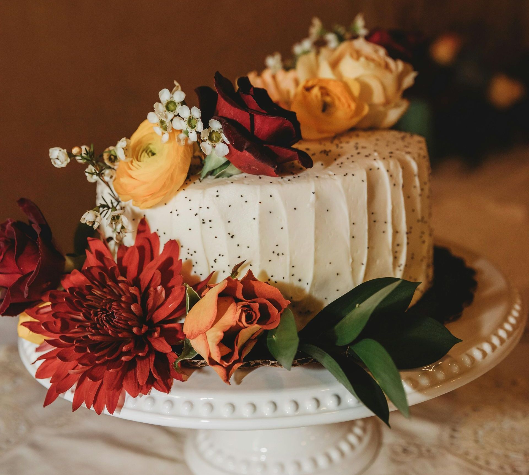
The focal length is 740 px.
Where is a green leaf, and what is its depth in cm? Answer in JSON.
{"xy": [359, 298], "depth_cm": 33.8}
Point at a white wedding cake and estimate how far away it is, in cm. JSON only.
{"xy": [309, 220], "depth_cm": 34.3}
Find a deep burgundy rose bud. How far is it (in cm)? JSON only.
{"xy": [253, 126], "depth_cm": 33.5}
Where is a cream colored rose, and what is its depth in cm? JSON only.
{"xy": [367, 74], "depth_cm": 41.5}
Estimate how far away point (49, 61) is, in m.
0.550
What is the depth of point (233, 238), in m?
0.343
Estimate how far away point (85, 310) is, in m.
0.335
